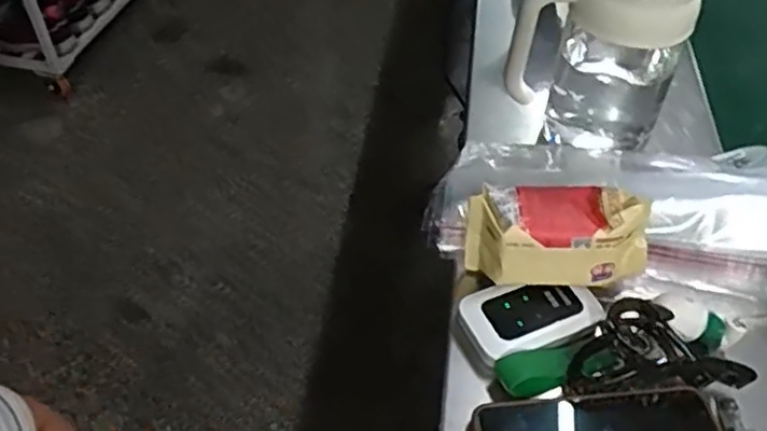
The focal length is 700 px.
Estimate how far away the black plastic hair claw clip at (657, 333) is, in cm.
48.1
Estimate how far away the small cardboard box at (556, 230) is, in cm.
52.3
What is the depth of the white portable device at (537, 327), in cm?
51.6
